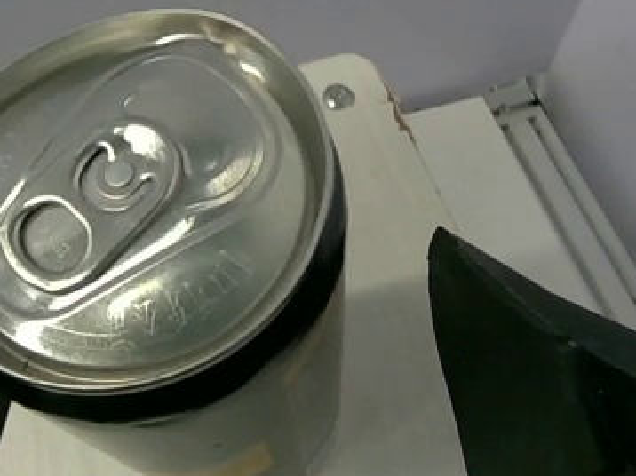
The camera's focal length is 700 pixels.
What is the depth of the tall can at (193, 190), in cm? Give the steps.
Real size ~ 5.6 cm
Endpoints: (59, 424), (276, 48)
Size in the image = sqrt((276 - 59)**2 + (424 - 48)**2) = 434 px
Depth = focal length * real size / size in the image = 700 * 5.6 / 434 = 9.0 cm
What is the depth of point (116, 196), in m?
0.088
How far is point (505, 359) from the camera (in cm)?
10.2
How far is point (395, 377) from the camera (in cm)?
21.6
